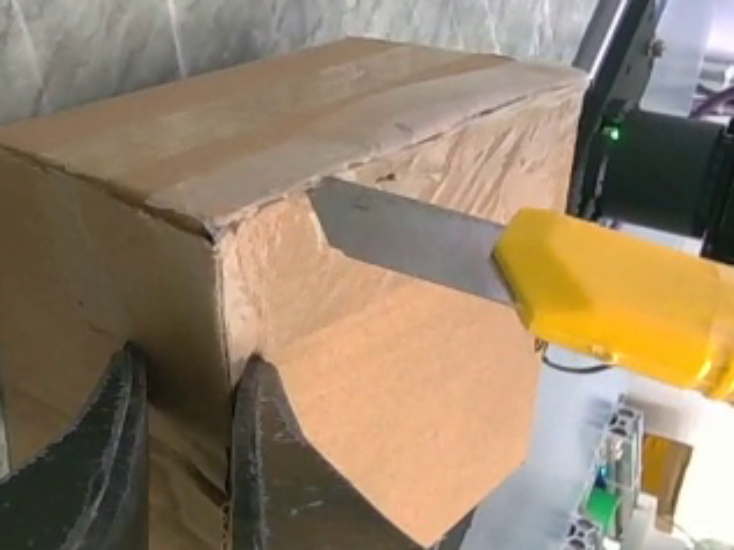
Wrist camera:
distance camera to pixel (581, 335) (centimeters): 12.2
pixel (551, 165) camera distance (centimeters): 20.9
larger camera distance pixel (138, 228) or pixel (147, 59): pixel (147, 59)
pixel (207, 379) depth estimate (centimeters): 13.3
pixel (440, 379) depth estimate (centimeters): 19.2
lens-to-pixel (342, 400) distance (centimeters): 16.3
